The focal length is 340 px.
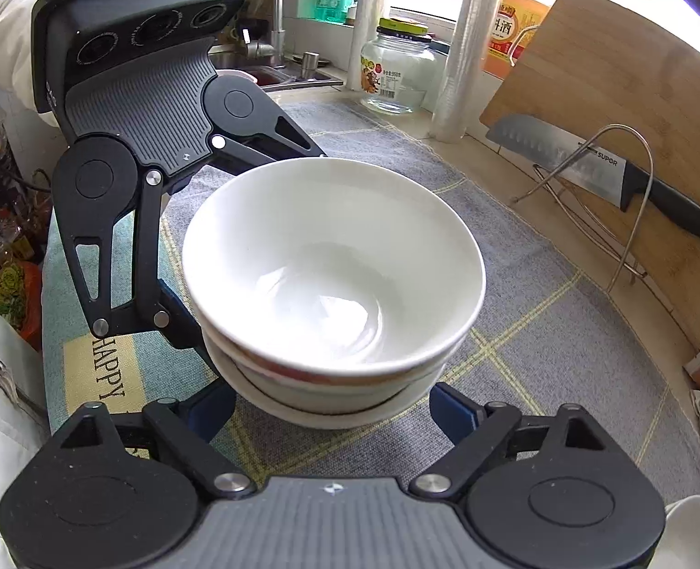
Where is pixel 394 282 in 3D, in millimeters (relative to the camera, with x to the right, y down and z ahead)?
(19, -1, 144)

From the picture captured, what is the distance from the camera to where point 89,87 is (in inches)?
3.79

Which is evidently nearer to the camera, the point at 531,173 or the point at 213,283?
the point at 213,283

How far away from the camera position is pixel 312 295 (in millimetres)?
144

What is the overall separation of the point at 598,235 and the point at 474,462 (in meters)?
0.382

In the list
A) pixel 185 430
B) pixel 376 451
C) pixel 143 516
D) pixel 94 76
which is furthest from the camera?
pixel 376 451

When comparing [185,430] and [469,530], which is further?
[185,430]

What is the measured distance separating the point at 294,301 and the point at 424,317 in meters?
0.054

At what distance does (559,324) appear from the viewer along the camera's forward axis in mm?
232

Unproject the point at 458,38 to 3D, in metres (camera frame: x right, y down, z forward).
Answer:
(0.138, -0.307, 0.328)

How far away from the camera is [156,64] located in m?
0.118

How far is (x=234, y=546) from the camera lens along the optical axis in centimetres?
3.6

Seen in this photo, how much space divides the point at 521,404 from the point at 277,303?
0.157 meters

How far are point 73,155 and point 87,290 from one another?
0.191 ft

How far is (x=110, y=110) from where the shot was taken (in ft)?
0.358

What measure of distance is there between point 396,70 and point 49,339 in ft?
1.644

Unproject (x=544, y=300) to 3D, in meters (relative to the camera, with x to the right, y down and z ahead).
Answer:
(0.158, 0.011, 0.246)

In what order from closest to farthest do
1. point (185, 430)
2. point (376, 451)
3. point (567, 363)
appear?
point (185, 430), point (376, 451), point (567, 363)

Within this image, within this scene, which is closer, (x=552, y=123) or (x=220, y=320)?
(x=220, y=320)

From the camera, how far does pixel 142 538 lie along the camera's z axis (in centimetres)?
3.3

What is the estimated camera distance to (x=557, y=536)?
0.034 metres

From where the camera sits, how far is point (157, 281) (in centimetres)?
12.7

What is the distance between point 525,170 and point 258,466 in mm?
466
